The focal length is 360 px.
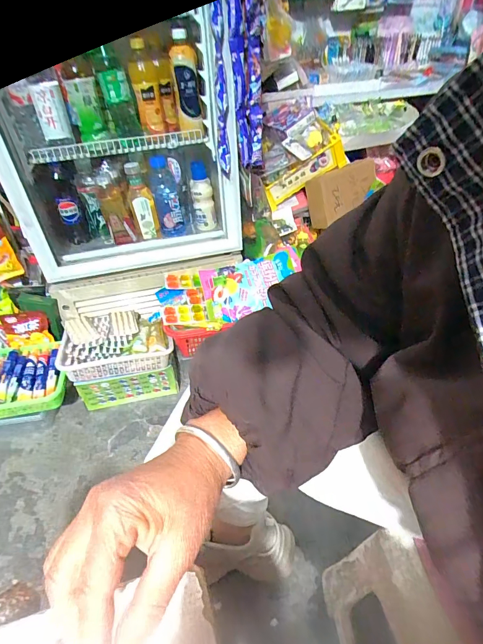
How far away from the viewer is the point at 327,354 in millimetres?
287

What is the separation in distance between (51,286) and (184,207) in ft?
1.313

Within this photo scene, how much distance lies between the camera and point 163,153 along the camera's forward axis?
0.886 m

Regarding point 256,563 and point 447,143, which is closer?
point 447,143

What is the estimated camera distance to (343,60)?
4.390ft

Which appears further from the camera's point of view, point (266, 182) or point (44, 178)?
point (266, 182)

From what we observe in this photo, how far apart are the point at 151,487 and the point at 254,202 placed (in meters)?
0.809

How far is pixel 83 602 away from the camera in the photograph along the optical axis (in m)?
0.182

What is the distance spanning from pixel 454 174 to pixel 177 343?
82.3cm

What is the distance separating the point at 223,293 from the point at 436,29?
1.495 m

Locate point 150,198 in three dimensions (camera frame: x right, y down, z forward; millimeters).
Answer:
(-235, -321, 933)

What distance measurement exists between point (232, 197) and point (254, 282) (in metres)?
0.226

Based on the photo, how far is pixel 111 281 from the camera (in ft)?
3.079

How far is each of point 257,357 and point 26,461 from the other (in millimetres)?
809

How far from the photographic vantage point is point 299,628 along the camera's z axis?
1.975ft

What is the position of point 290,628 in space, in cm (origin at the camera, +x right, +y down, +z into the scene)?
(8.3, 51.3, 60.3)

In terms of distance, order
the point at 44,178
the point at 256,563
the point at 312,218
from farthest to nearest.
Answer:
1. the point at 312,218
2. the point at 44,178
3. the point at 256,563

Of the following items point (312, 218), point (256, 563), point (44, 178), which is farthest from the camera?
point (312, 218)

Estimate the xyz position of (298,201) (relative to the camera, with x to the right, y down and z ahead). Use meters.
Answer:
(0.185, -0.392, 1.172)

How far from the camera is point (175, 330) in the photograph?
861mm

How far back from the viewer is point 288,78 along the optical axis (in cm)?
117.3

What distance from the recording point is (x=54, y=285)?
90.5 centimetres

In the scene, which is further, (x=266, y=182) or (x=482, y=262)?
(x=266, y=182)
